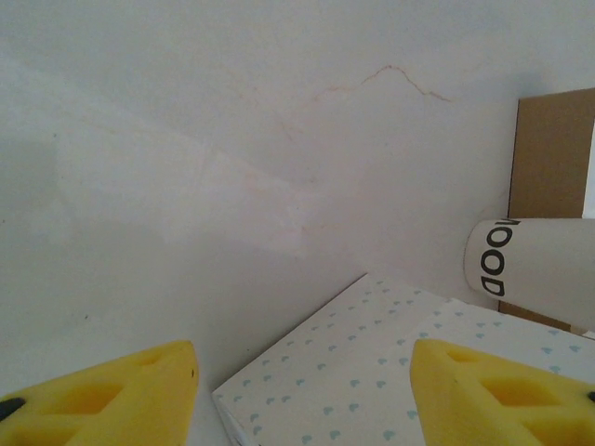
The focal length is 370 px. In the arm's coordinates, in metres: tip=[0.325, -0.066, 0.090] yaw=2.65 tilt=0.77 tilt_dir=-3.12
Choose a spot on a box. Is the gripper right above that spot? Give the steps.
Box: pixel (329, 386)
Where the gripper would land: (188, 295)
Offset right in the picture ≈ 0.037 m
Offset up in the picture ≈ -0.033 m
Picture right, in the arm's axes = (cos(yaw), sin(yaw)) = (cos(2.65), sin(2.65)) = (-0.882, 0.472)
Picture up, in the arm's axes = (-sin(yaw), cos(yaw)) = (-0.472, -0.882)
Move = offset right × picture right + offset up × picture up = 0.037 × (-0.882, 0.472) + (-0.033) × (-0.472, -0.882) = (-0.017, 0.047) m
Goal = tip + move = (0.325, -0.066) + (-0.017, 0.047) = (0.308, -0.019) m
Length of the move = √((-0.017)² + 0.047²) = 0.050 m
Lined up (within 0.02 m)? 0.050 ≥ 0.02, so no
